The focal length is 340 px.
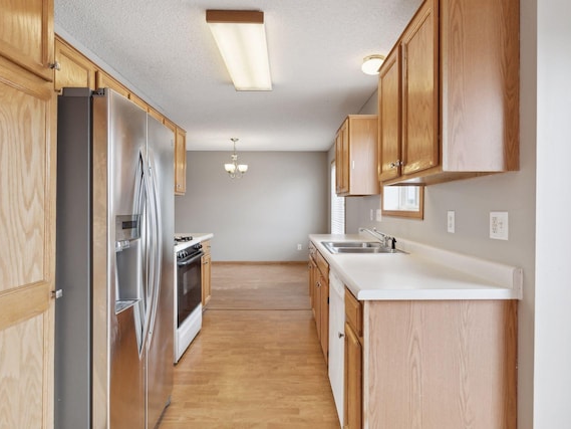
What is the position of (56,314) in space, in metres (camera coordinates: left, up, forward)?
(0.96, -0.42, 1.43)

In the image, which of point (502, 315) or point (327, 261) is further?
point (327, 261)

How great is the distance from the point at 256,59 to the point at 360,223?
248 centimetres

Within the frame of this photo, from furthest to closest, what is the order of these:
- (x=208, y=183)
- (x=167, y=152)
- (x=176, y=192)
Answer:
1. (x=208, y=183)
2. (x=176, y=192)
3. (x=167, y=152)

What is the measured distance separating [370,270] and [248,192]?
607 centimetres

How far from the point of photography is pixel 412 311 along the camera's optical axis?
1.30 m

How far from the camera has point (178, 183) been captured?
3900 mm

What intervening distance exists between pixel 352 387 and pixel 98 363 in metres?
1.08

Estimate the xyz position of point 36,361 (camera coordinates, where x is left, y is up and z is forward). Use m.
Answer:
(0.90, -0.53, 1.23)

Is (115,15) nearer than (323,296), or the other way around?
(115,15)

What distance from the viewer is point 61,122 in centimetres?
142

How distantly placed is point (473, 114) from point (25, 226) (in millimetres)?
1675

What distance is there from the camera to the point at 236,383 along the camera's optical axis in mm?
2423

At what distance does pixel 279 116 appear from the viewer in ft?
15.1

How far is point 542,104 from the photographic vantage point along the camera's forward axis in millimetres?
1222

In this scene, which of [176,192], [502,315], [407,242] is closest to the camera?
[502,315]

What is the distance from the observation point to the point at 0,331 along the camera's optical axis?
1.06 metres

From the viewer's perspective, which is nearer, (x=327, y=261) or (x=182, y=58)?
(x=327, y=261)

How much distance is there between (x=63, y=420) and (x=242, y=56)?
242cm

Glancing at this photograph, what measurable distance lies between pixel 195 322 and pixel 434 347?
8.13 ft

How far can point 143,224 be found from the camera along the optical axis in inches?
66.0

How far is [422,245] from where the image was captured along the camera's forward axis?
223cm

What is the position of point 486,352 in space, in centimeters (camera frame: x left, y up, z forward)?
(-76, -52, 129)
